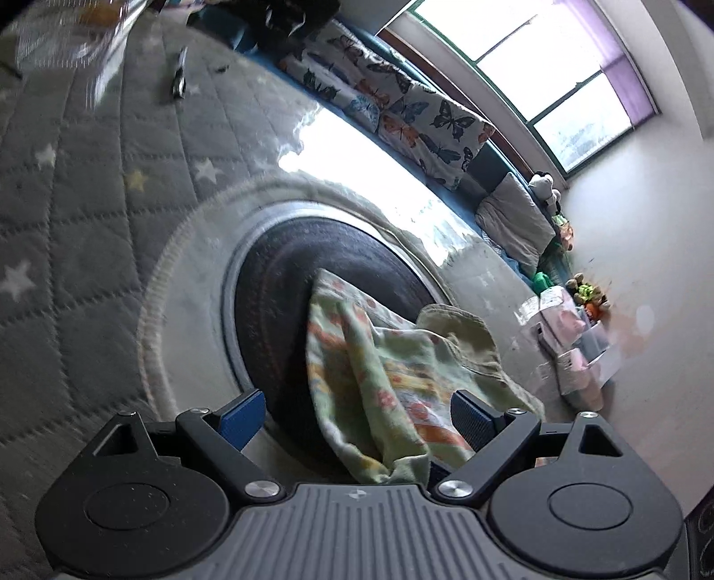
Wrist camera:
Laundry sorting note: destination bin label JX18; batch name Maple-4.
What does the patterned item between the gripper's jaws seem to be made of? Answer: It seems to be made of soft fabric.
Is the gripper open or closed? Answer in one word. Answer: Open
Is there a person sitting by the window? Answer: No, nobody is there.
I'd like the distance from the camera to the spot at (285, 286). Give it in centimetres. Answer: In camera coordinates, the spot at (285, 286) has a depth of 23 cm.
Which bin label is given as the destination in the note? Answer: JX18
